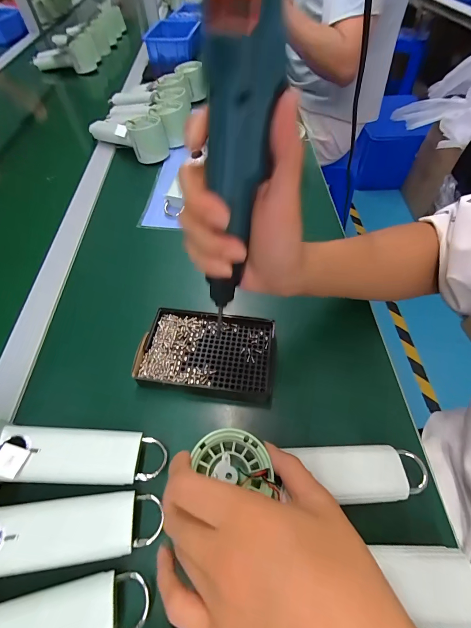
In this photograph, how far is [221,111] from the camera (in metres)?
0.16

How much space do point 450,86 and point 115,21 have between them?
1.33 meters

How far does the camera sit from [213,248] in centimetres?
20.1

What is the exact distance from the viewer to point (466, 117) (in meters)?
1.16

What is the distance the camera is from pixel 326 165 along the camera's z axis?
1.01 metres

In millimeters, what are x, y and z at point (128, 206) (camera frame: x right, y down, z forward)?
(-241, -242, 656)

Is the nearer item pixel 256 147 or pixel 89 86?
pixel 256 147

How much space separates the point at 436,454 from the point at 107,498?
13.87 inches

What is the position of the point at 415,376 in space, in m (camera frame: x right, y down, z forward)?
(0.649, 0.226, 1.047)

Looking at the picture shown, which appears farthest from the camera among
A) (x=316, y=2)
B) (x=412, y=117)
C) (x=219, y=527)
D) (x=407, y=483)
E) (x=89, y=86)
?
(x=412, y=117)

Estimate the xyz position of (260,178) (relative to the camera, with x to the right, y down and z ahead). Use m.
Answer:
(0.016, -0.085, 0.181)

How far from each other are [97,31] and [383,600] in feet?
4.59

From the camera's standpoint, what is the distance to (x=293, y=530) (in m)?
0.15

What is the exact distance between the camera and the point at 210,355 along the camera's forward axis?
0.31m

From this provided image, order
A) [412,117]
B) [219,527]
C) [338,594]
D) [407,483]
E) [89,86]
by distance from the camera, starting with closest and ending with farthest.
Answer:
[338,594] < [219,527] < [407,483] < [89,86] < [412,117]

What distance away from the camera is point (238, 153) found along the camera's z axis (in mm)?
171

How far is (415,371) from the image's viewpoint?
105.2cm

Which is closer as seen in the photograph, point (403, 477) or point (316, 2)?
point (403, 477)

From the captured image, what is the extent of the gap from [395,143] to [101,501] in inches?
72.57

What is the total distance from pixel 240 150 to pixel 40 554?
12.18 inches

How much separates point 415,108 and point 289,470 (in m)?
1.69

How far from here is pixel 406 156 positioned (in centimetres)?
151.1

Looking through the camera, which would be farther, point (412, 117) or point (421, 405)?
point (412, 117)
